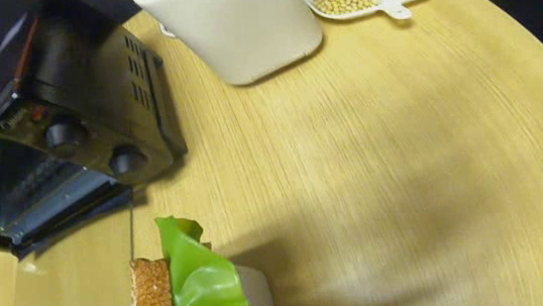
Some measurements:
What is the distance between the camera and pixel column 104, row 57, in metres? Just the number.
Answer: 0.291
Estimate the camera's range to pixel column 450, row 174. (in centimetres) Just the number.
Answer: 23.1
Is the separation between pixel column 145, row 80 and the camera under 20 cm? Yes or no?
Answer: no
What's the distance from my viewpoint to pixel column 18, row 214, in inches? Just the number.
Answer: 13.9
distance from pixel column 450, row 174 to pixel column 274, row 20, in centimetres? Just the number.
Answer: 19.9
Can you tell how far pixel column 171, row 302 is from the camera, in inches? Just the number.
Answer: 4.2
